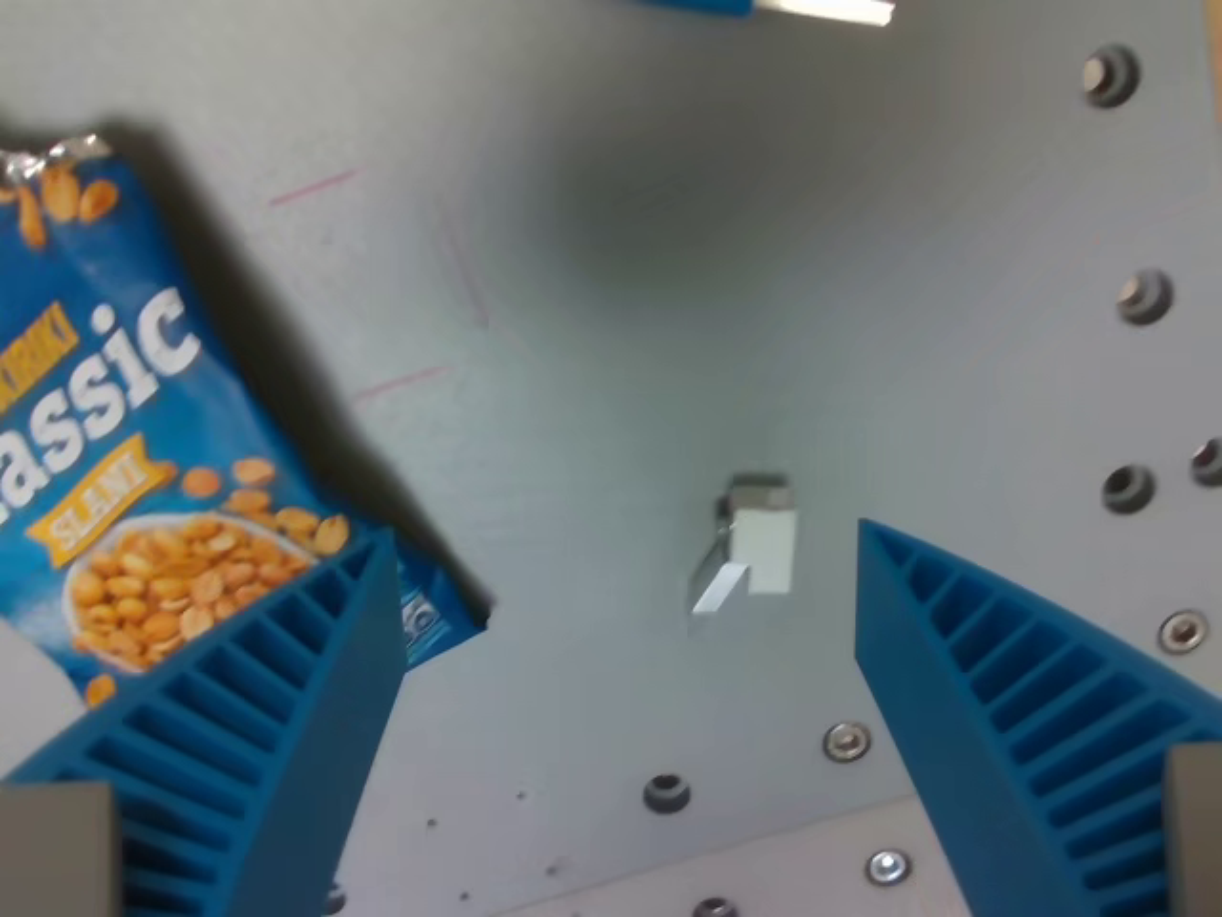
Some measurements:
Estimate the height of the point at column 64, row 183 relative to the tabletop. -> It's 3.3 centimetres up.
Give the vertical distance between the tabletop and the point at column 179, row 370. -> It's 4.0 centimetres up.
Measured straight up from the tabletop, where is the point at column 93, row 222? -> It's 3.4 centimetres up.
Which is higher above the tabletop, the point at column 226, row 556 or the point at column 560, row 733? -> It's the point at column 226, row 556.
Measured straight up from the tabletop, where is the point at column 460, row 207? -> Its height is 0.0 centimetres.
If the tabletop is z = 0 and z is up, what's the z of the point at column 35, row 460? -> It's 3.4 centimetres up.
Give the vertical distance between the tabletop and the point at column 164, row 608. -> Its height is 3.3 centimetres.
